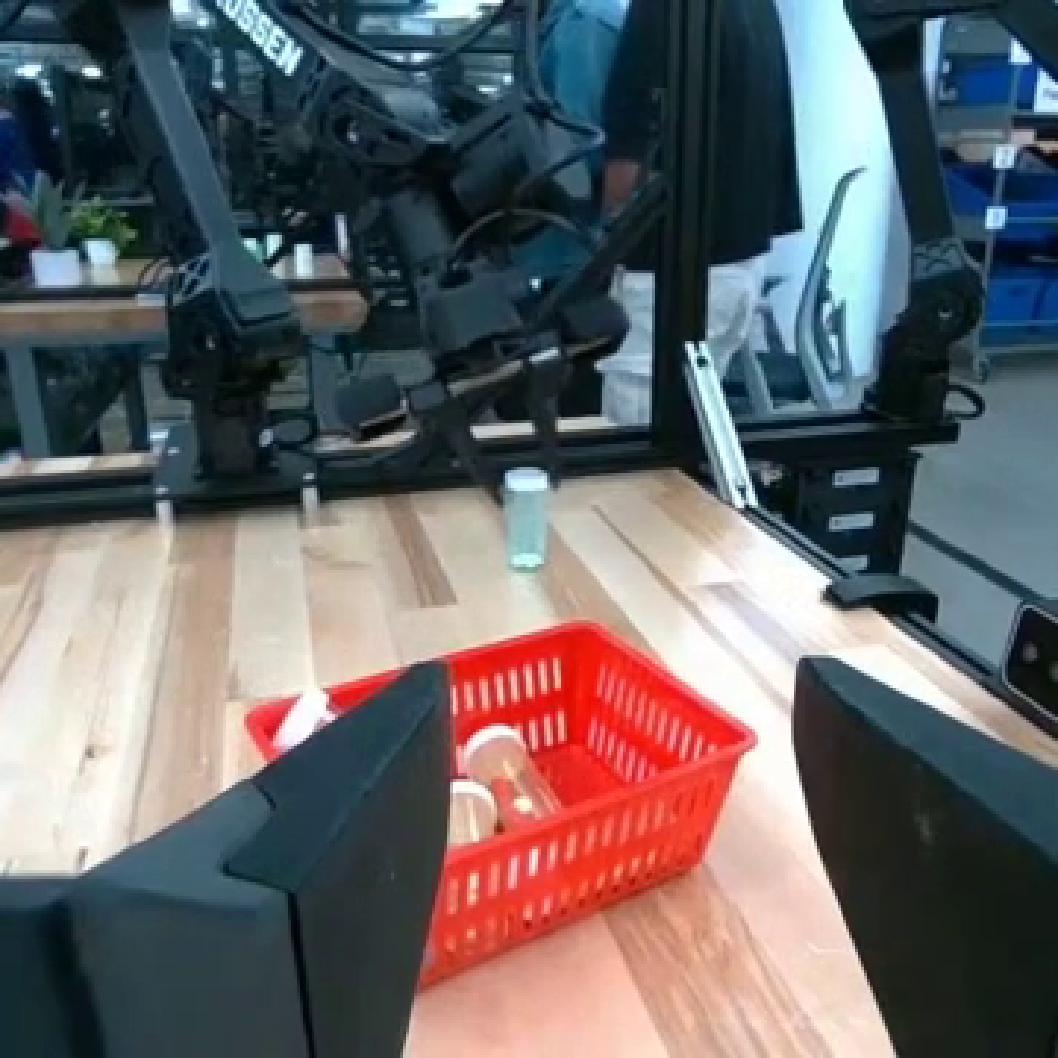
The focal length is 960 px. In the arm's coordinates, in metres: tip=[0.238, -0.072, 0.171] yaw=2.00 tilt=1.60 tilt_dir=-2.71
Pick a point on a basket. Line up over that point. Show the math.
Basket: pixel (633, 739)
Where the gripper would land: below the image
Error right in the image: about 0.025 m
Error up in the image: about 0.247 m
Image right, in the arm's axes = (cos(yaw), sin(yaw)) = (cos(2.00), sin(2.00)) = (-0.416, 0.909)
Image up, in the arm's axes = (-sin(yaw), cos(yaw)) = (-0.909, -0.416)
Move = error right * image right + error up * image up = 0.025 * (-0.416, 0.909) + 0.247 * (-0.909, -0.416) = (-0.235, -0.080) m
New position = tip + move = (0.238, -0.072) + (-0.235, -0.080) = (0.003, -0.152) m
Distance to move = sqrt((-0.235)^2 + (-0.080)^2) = 0.248 m
Lined up before moving (within 0.02 m)? 0.248 >= 0.02, so no
